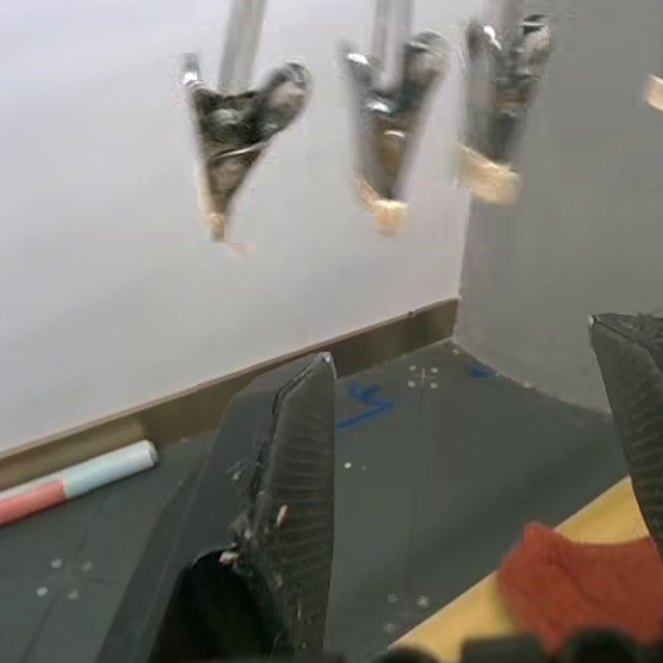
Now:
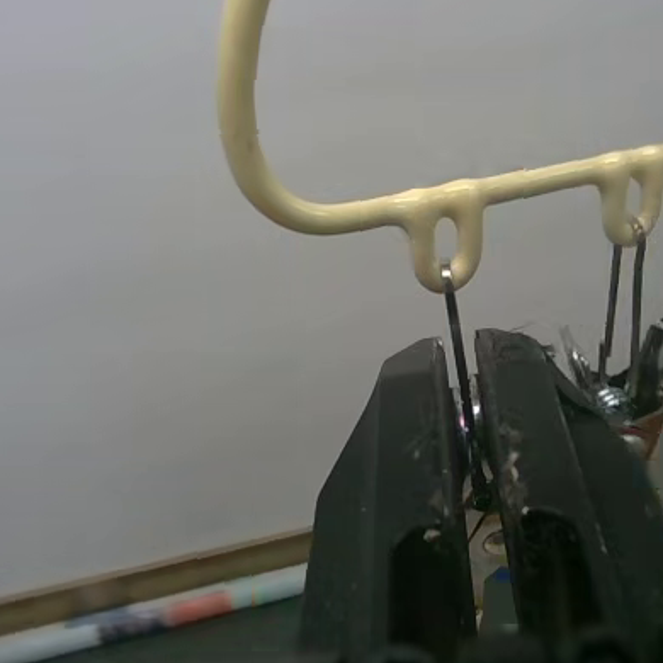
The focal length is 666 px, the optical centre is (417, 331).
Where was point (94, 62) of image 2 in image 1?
out of view
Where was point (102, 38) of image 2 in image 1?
out of view
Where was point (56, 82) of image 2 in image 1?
out of view
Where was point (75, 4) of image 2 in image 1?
out of view
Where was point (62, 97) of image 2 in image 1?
out of view
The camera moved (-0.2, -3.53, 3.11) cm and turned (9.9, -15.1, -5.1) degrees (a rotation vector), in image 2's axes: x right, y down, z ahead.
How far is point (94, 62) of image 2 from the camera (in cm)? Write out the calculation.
In image 1: out of view, so can't triangulate
Estimated depth ≈ 61.7 cm
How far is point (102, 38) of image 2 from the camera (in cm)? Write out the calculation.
In image 1: out of view, so can't triangulate
Estimated depth ≈ 61.0 cm
